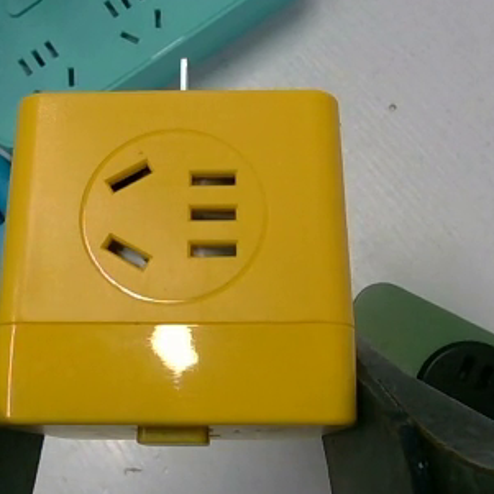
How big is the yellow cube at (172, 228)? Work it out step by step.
Physical size ≈ 5.9 cm
Endpoints: (172, 92), (172, 442)
Apparent size = 442 - 92 = 350 px
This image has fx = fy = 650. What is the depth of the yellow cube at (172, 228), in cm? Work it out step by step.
Distance from the camera = focal length * physical size / apparent size = 650 * 5.9 / 350 = 11.0 cm
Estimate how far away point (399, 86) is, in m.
0.27
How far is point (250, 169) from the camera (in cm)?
10.8
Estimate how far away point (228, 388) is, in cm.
9.8
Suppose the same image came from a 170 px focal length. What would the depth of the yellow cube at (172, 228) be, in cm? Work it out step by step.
Distance from the camera = focal length * physical size / apparent size = 170 * 5.9 / 350 = 2.9 cm
